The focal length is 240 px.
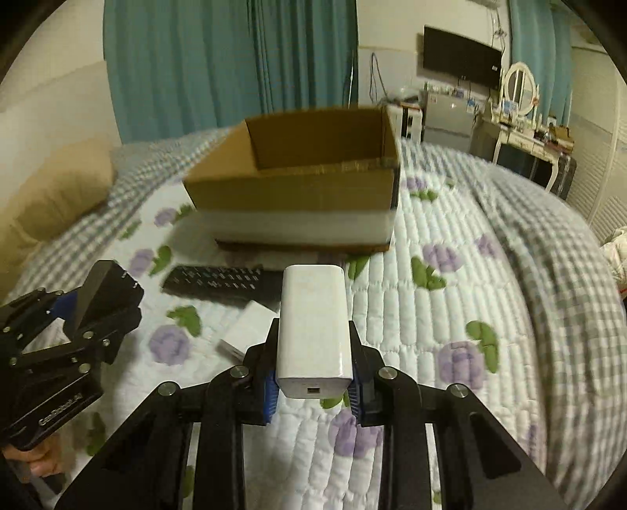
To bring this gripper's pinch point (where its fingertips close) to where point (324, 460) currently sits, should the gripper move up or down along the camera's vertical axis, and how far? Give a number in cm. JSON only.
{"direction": "down", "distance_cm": 10.2}

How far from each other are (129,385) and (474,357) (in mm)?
308

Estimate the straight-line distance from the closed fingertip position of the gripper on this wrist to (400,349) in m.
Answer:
0.095

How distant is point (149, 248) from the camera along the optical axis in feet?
0.907

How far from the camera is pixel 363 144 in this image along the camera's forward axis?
12.96 inches

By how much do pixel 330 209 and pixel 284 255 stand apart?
0.087 metres

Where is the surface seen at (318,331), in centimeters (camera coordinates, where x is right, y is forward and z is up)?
(0.2, 8.4, -2.4)

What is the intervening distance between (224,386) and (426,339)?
169 millimetres

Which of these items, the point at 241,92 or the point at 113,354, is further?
the point at 241,92

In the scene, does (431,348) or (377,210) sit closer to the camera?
(431,348)

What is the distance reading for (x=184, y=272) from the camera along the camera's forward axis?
0.813ft

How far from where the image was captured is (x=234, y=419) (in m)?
0.053

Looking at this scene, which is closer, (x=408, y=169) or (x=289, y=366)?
(x=289, y=366)

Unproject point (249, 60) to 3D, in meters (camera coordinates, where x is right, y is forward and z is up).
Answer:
(-0.558, 1.513, 1.777)

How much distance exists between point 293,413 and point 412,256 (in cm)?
19.0

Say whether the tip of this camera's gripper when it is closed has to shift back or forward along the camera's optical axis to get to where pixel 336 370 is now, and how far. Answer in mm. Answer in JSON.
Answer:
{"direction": "back", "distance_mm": 54}

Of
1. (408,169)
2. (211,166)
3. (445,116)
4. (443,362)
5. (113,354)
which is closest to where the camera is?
(113,354)

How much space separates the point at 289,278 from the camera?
10.0 centimetres

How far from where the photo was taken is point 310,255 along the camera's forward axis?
0.273m

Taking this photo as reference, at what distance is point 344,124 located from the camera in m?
0.309

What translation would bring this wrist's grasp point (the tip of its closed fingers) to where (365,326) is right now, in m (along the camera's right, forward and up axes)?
(0.045, 0.076, -0.019)

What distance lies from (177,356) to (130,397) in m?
0.068

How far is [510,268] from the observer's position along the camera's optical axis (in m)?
0.200

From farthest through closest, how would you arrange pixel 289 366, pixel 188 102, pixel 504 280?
pixel 188 102 → pixel 504 280 → pixel 289 366

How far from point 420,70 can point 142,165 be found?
2.106 metres

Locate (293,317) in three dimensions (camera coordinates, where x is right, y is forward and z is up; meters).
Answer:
(-0.007, 0.088, -0.020)

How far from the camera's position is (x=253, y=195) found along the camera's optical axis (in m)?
0.214
